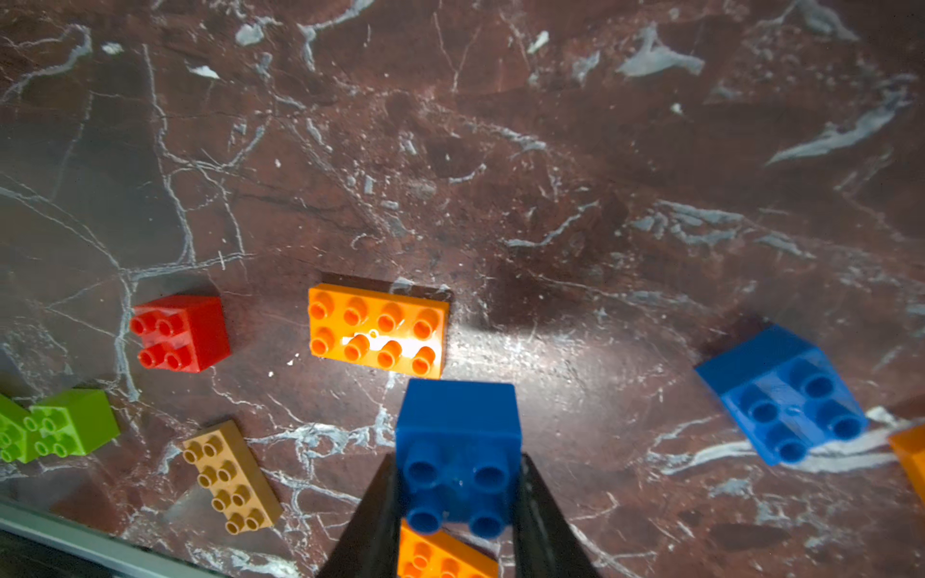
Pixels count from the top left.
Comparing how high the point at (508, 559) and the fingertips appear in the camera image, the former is lower.
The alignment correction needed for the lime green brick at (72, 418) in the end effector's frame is 23.0 centimetres to the left and 6.6 centimetres down.
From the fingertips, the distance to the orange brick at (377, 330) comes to 6.7 centimetres.
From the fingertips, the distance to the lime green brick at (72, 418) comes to 25.0 centimetres.
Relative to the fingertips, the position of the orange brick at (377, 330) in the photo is higher.
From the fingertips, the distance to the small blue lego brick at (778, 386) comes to 11.1 centimetres.
